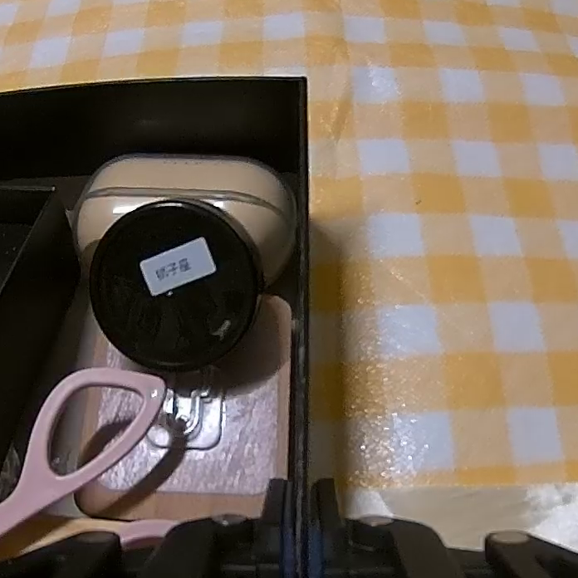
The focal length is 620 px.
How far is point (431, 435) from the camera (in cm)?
19.5
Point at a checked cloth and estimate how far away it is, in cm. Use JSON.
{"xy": [459, 12], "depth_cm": 27.3}
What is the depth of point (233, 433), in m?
0.178
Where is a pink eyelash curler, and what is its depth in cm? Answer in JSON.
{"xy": [27, 477], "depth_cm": 14.8}
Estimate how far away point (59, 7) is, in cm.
27.5
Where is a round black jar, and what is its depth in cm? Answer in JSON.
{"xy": [173, 282], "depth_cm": 16.4}
